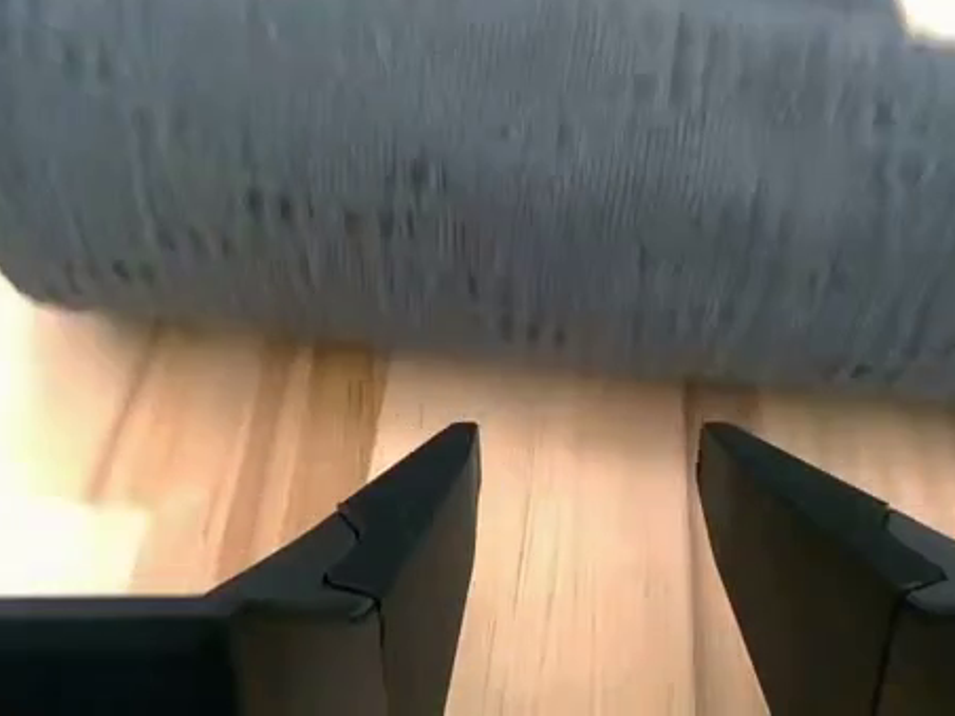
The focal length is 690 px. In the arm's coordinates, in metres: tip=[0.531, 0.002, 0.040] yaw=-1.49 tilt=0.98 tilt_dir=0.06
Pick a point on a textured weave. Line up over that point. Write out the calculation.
Textured weave: pixel (611, 163)
Where the gripper would land: (578, 545)
Error right in the picture ≈ 0.001 m
Error up in the picture ≈ 0.038 m
Picture right, in the arm's axes = (cos(yaw), sin(yaw)) = (cos(-1.49), sin(-1.49)) = (0.081, -0.997)
Picture up, in the arm's axes = (-sin(yaw), cos(yaw)) = (0.997, 0.081)
Move = error right × picture right + error up × picture up = 0.001 × (0.081, -0.997) + 0.038 × (0.997, 0.081) = (0.038, 0.002) m
New position = tip + move = (0.531, 0.002) + (0.038, 0.002) = (0.569, 0.004) m
Length of the move = √(0.038² + 0.002²) = 0.038 m
Lined up before moving (within 0.02 m)? 0.038 ≥ 0.02, so no
